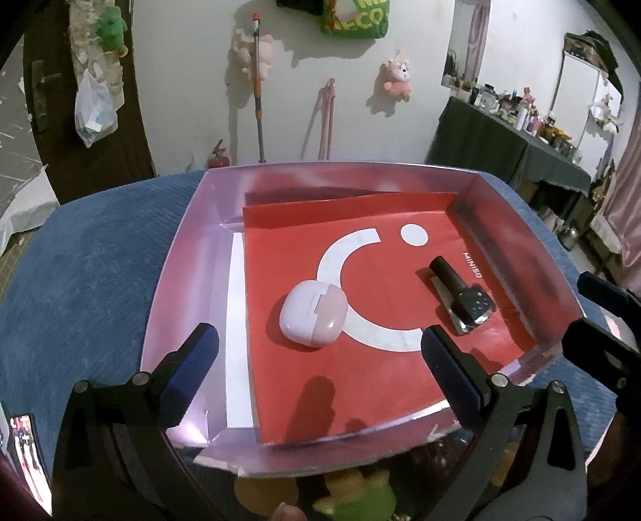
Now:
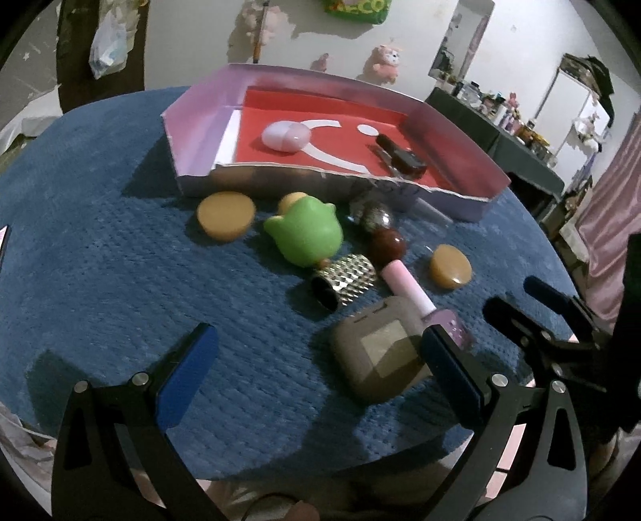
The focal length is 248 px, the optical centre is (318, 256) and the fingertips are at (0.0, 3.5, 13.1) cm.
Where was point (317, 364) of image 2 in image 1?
out of view
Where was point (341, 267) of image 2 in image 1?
out of view
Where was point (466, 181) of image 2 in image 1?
[539, 305]
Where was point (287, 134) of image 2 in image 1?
[317, 325]
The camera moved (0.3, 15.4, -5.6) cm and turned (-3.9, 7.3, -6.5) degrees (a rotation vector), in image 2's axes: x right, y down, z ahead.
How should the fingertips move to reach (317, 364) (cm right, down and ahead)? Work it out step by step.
In image 1: out of view, so can't triangulate
Depth by eye ≈ 12.1 cm
Right of the camera ≈ 0.0 cm
Down from the camera ≈ 5.7 cm
Offset = (right, down, depth) − fingertips = (0.0, 5.7, 12.1) − (0.0, 3.5, 13.1) = (0.0, 2.2, -1.0) cm
Would the fingertips close on that exact spot? no
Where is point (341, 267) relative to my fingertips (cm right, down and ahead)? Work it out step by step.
In image 1: out of view, so can't triangulate
Depth by eye ≈ 13.5 cm
Right of the camera = (x − centre x) × depth ÷ focal length = (341 − 318) × 13.5 ÷ 248 = 1.3 cm
Down from the camera = (y − centre y) × depth ÷ focal length = (267 − 256) × 13.5 ÷ 248 = 0.6 cm
Offset = (right, down, depth) − fingertips = (1.3, 0.6, 13.5) − (0.0, 3.5, 13.1) = (1.3, -2.9, 0.4) cm
Would the fingertips close on that exact spot? no
